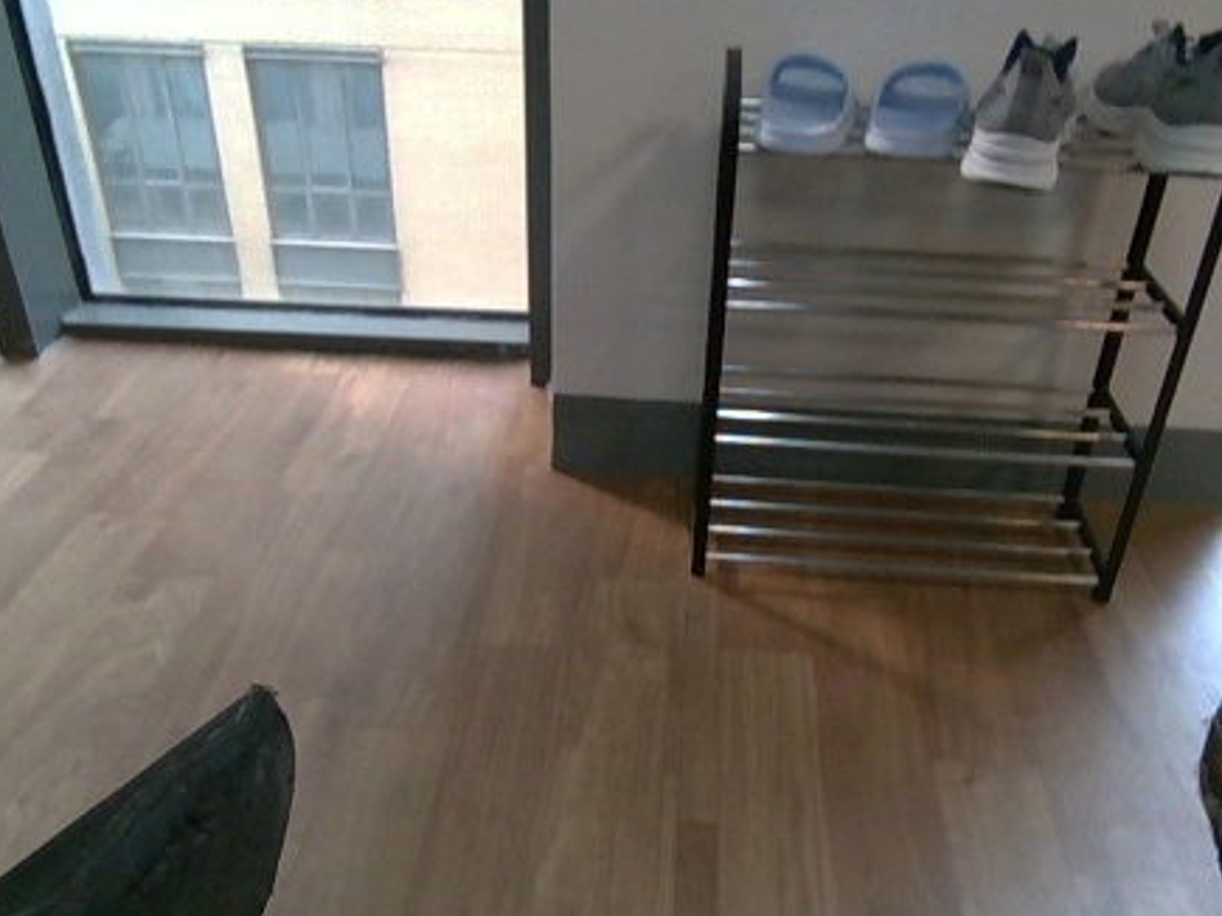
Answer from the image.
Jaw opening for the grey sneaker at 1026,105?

0.080 m

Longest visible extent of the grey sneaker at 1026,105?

0.125 m

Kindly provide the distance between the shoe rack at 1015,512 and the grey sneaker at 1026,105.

0.516 m

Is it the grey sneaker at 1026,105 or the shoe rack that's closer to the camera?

the grey sneaker

